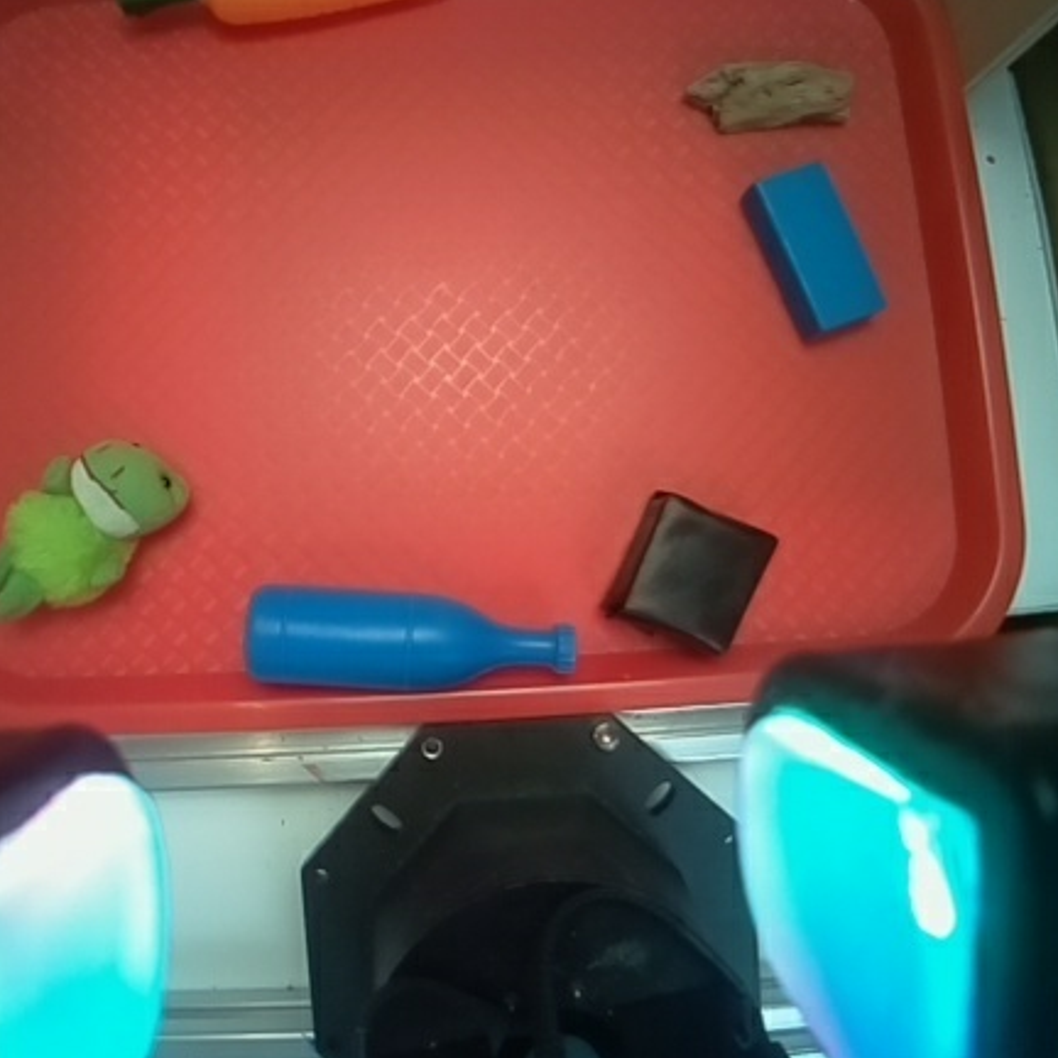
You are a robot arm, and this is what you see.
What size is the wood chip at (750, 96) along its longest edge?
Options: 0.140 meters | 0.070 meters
0.070 meters
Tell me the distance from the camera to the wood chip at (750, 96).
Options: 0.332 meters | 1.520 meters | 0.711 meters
0.332 meters
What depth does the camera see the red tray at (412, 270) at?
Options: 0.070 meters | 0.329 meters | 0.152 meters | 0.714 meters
0.329 meters
